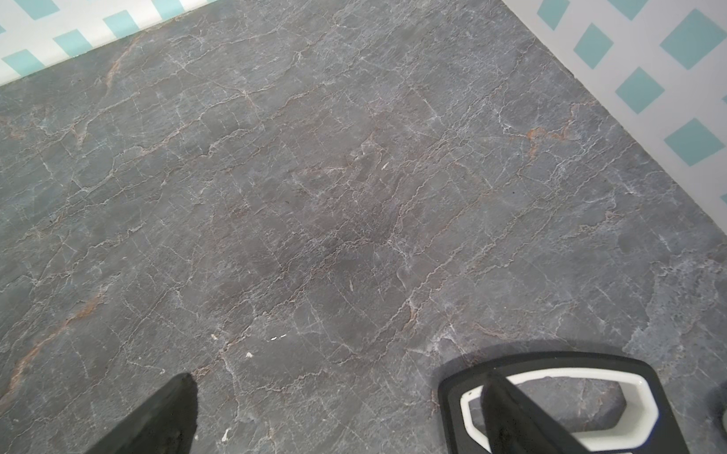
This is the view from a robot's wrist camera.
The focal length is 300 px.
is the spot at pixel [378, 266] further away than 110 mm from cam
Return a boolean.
True
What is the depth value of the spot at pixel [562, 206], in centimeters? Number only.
24.5
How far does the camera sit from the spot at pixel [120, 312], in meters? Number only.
0.215
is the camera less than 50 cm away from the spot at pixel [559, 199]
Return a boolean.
True
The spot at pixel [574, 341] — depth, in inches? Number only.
8.4
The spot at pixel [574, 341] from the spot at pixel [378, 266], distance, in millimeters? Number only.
137
